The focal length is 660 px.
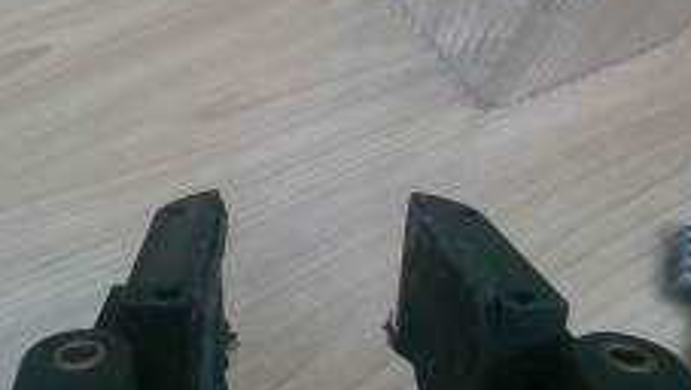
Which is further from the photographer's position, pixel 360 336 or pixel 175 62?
pixel 175 62

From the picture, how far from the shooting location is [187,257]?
0.281 ft

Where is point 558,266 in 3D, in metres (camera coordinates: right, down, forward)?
(0.067, 0.023, 0.221)

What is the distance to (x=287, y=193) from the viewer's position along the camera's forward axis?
0.216 metres

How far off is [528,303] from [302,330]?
119mm

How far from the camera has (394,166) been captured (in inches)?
9.05

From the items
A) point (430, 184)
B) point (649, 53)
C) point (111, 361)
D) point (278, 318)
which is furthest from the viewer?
point (649, 53)

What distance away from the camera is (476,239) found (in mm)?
95

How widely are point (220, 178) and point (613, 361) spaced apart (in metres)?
0.158

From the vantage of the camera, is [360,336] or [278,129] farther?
[278,129]

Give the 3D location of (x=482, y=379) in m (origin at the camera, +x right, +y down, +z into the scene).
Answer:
(0.016, 0.022, 0.081)

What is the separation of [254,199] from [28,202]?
2.83 inches

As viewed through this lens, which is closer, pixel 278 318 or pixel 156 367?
pixel 156 367

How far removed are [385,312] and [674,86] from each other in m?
0.152

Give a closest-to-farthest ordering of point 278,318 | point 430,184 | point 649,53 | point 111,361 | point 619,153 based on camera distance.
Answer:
point 111,361 → point 278,318 → point 430,184 → point 619,153 → point 649,53

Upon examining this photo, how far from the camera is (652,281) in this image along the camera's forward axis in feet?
0.736

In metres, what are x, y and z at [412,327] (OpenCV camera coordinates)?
(0.010, 0.021, 0.106)

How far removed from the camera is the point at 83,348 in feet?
0.233

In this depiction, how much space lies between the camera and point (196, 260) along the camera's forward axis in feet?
0.278

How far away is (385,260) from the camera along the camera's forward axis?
0.690 ft

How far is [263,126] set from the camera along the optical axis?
0.229 meters

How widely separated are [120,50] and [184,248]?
170 millimetres

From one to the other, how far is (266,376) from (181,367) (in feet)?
0.371
